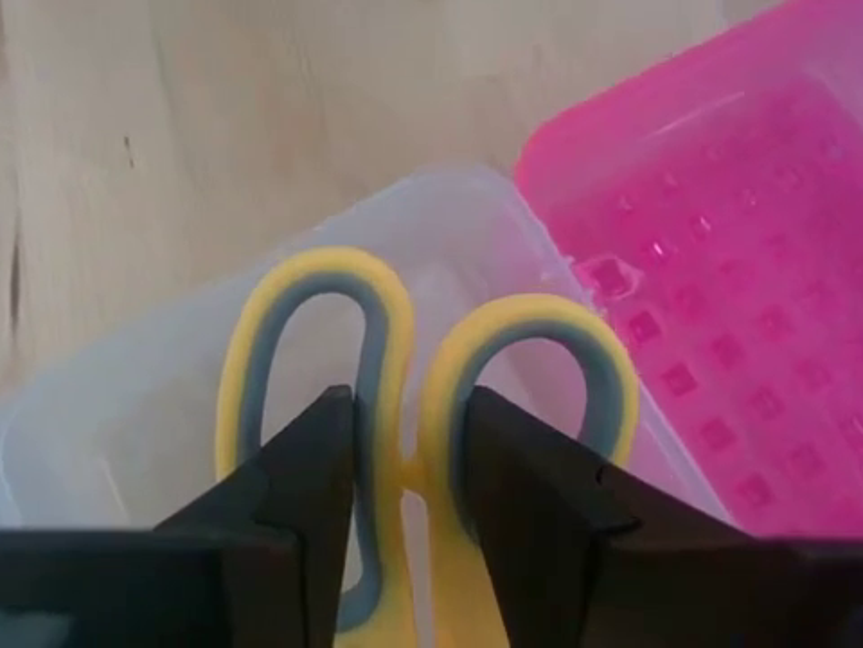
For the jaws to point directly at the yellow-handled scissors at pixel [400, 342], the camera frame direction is up.
